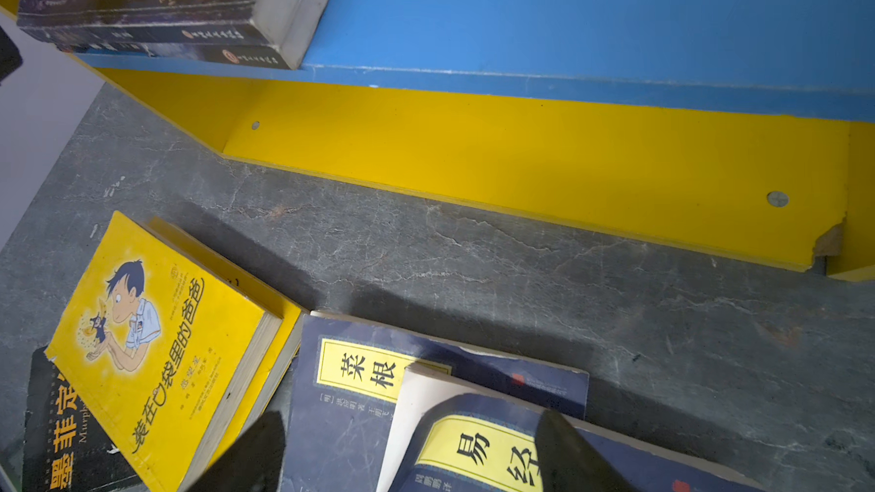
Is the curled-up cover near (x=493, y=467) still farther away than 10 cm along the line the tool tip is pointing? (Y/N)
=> N
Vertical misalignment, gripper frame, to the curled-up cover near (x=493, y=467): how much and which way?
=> down: 9.7 cm
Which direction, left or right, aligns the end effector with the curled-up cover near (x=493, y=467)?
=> right
